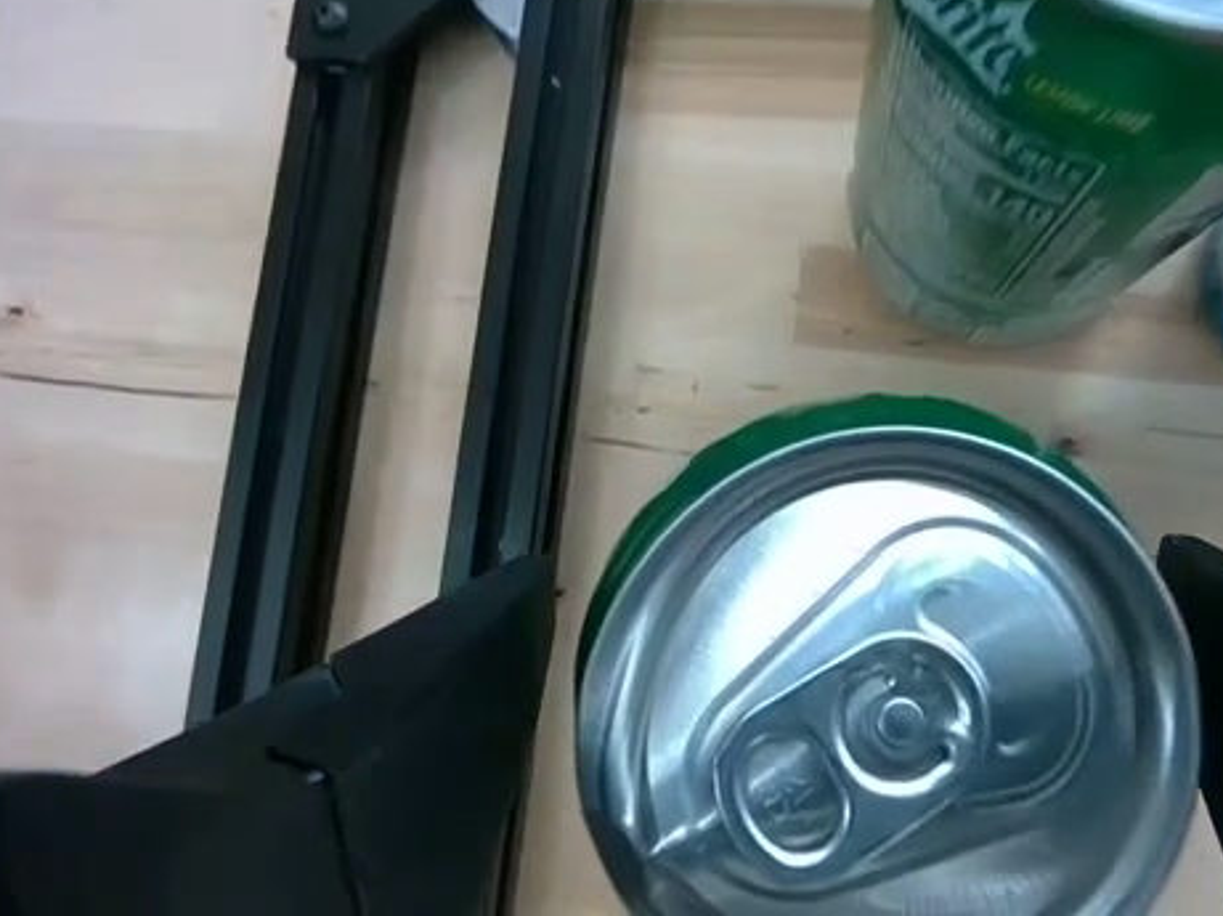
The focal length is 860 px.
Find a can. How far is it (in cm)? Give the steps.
Location: (887, 691)
Endpoints: (578, 657), (1189, 653)
Span in pixels = √((1189 − 578)² + (657 − 653)²) = 611 px
Physical span ≈ 5.6 cm
Distance = focal length × physical span / span in pixels = 860 × 5.6 / 611 = 7.9 cm
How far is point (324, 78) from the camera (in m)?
0.20
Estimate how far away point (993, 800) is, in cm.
7.6
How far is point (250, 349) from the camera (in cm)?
19.7
